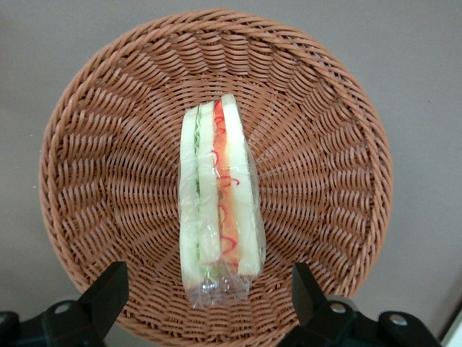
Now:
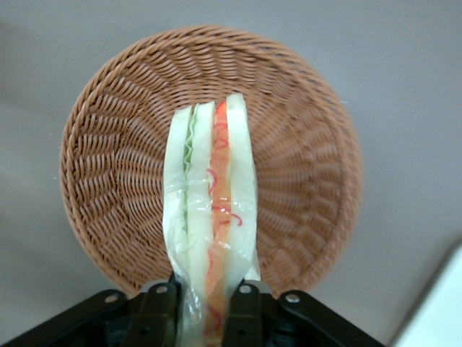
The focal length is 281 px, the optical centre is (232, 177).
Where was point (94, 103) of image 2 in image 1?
[83, 98]
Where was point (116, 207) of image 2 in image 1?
[106, 221]
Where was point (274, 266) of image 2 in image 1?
[287, 286]
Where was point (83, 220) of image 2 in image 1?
[66, 235]
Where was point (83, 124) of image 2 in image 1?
[70, 122]
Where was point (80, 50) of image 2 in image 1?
[69, 42]
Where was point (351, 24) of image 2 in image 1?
[372, 19]
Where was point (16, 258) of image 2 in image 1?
out of view
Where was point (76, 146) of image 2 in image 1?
[61, 148]
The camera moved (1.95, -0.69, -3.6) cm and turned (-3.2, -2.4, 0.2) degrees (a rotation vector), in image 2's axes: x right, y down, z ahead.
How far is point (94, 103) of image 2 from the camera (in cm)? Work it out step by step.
In image 1: (83, 98)
Lens distortion: small
With the camera's turn undone = (83, 98) rotated by (3.2, 2.4, -0.2) degrees = (95, 83)
Disparity in y = 83 - 103 = -20 px
Pixels from centre = 83 - 177 = -94 px
Depth = (focal length * move down - pixels from centre * move ahead) / disparity = (281 * (-0.69) - (-94) * (-3.6)) / (-20) = (-193.89 - 338.4) / (-20) = -532.29 / (-20) = 26.6 cm
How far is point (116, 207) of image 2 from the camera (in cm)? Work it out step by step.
In image 1: (106, 221)
Lens distortion: small
With the camera's turn undone = (106, 221) rotated by (3.2, 2.4, -0.2) degrees = (121, 205)
Disparity in x = 121 - 116 = 5 px, too small to triangulate
Depth by eye ≈ 32.2 cm
